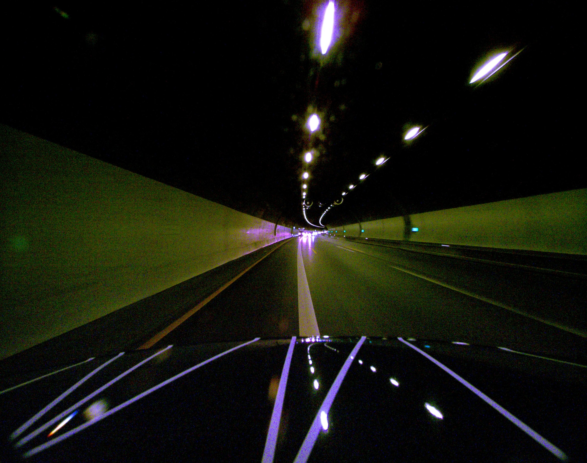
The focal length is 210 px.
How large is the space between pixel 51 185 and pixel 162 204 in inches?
106

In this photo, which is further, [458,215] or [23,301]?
[458,215]

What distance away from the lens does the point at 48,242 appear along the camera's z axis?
331 cm

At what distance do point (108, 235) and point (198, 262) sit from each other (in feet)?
12.7

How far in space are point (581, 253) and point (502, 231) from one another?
3851mm

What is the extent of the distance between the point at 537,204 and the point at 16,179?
60.6 feet

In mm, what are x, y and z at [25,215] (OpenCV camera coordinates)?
(-3934, -270, 3008)

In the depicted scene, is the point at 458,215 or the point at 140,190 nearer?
the point at 140,190

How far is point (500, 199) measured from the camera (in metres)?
12.7

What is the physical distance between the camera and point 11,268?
2.87m

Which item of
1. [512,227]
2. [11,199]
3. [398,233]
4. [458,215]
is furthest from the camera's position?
[398,233]

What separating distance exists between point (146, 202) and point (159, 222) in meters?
0.80

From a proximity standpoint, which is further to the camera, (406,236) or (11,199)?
(406,236)

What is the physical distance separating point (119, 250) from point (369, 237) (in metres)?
37.5

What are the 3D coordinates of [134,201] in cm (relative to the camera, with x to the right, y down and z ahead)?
(-382, -77, 492)

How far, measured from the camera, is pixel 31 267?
10.1ft

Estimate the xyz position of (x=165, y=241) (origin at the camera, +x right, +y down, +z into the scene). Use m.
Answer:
(-3.90, 0.24, 6.21)

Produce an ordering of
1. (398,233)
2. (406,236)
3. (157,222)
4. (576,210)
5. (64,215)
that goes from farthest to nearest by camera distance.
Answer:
(398,233) → (406,236) → (576,210) → (157,222) → (64,215)

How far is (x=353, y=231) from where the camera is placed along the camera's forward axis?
166ft

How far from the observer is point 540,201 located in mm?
10660

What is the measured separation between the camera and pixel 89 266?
3.93m

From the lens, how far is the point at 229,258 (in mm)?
11491

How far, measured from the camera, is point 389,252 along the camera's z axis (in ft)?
52.5
